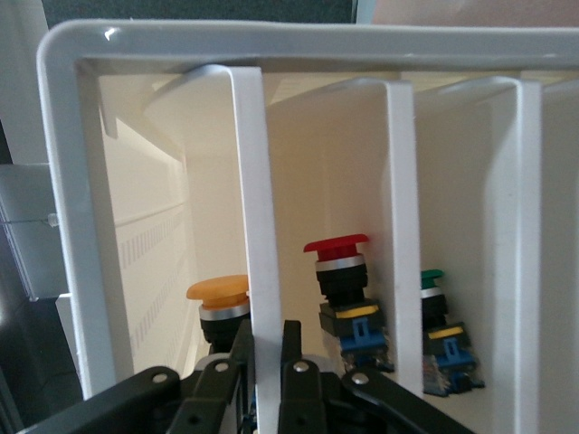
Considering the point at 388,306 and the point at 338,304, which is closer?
the point at 388,306

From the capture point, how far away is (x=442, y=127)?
21.7 centimetres

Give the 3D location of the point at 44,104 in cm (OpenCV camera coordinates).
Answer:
(-8.5, -4.0, 11.9)

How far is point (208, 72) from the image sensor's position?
0.428ft

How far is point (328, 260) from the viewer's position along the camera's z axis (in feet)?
0.65

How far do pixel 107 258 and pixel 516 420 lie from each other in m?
0.22

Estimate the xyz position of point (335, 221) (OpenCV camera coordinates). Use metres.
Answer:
(0.031, 0.000, 0.252)

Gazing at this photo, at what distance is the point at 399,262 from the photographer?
16.0cm

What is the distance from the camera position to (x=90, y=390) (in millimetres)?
134

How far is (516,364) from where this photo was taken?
182mm

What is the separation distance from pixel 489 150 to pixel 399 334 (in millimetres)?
110

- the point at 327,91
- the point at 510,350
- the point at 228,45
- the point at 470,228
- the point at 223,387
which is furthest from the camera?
the point at 470,228

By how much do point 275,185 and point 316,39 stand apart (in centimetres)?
18.5

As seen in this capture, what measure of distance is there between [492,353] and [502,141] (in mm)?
120

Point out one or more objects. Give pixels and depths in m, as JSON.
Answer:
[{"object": "button", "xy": [218, 290], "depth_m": 0.200}, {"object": "red-capped switch", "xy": [336, 246], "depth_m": 0.195}]

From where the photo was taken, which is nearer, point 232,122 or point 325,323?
point 325,323

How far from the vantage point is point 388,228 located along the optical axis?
164 mm

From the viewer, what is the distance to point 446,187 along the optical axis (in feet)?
0.74
